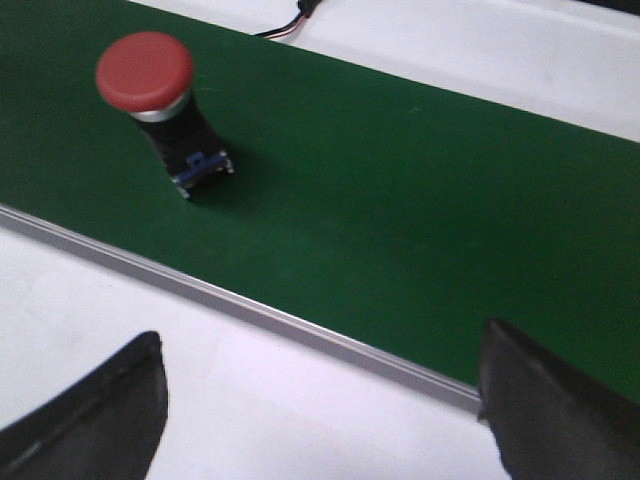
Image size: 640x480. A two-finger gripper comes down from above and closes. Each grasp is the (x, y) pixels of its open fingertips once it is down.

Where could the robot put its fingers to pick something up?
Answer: [[100, 142], [230, 86]]

